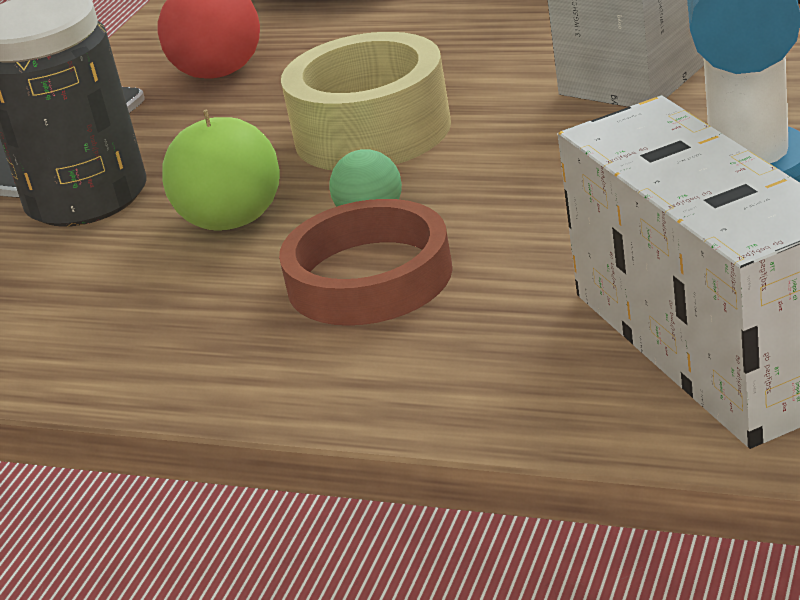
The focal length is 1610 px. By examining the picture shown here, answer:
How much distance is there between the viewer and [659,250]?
0.74 metres

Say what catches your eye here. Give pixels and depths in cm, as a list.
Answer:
- ball (364,178): 93.5 cm

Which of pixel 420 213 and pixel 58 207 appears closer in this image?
pixel 420 213

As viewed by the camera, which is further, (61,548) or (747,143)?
(61,548)

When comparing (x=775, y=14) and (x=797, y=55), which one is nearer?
(x=775, y=14)

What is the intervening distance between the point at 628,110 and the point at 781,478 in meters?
0.21

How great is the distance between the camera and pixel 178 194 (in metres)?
0.95

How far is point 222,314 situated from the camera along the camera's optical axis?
902 mm

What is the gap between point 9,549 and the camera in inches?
76.49

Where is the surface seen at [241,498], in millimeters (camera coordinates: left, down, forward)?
(192, 240, 1954)

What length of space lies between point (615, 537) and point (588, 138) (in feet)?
3.48

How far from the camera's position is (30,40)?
3.110ft

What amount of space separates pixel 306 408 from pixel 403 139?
257 millimetres

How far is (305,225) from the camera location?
922 millimetres

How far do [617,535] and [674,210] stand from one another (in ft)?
3.66

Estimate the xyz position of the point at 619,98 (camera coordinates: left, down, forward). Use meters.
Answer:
(-0.141, -0.129, 1.033)

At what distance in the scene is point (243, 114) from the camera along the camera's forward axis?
3.665ft

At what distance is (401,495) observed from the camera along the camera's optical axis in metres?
0.78
